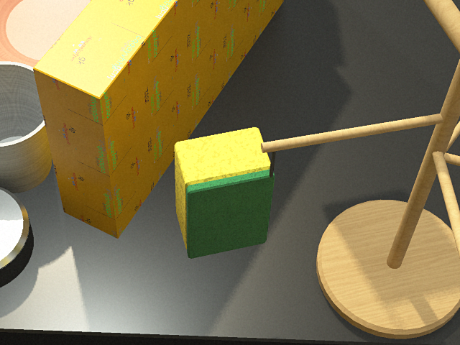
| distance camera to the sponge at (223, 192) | 594 millimetres |
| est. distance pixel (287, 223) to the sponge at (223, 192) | 199 millimetres |
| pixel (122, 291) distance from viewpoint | 744 millimetres |
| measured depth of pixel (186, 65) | 743 millimetres |
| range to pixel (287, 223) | 784 millimetres |
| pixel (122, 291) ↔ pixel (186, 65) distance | 187 millimetres |
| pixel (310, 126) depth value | 841 millimetres |
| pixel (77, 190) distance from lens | 738 millimetres |
